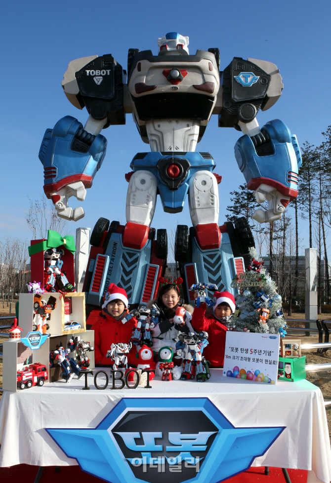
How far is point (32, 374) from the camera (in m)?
2.367
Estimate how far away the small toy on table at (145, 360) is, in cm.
261.5
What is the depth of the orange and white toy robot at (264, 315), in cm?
268.0
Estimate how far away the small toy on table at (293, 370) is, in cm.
257.0
